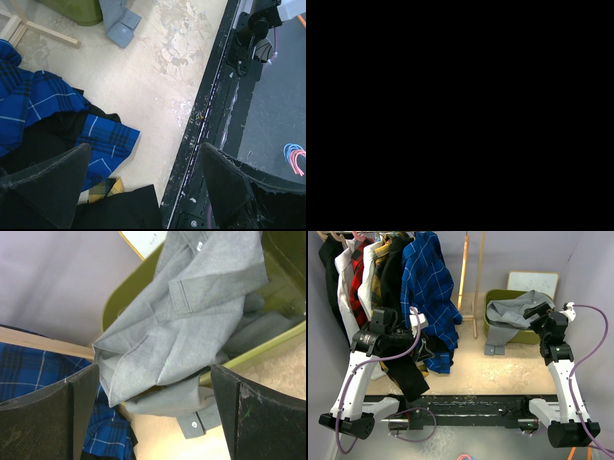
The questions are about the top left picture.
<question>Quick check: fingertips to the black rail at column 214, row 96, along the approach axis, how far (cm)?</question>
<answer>29.9 cm.</answer>
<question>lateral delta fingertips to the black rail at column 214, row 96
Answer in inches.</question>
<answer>6.8 in to the right.</answer>
